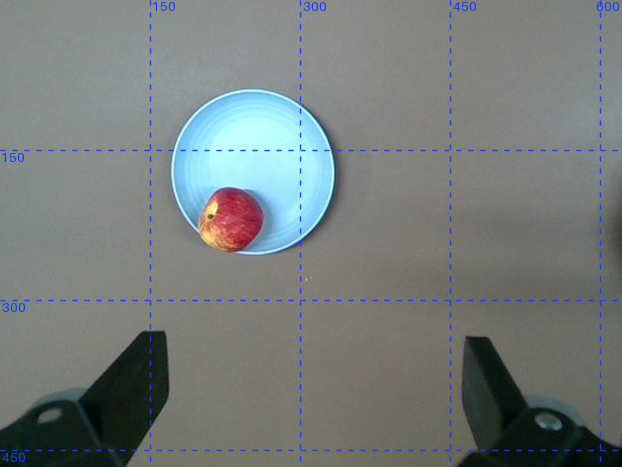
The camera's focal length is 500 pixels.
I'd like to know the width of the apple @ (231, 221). 6.9 cm
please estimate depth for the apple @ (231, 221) 57.2 cm
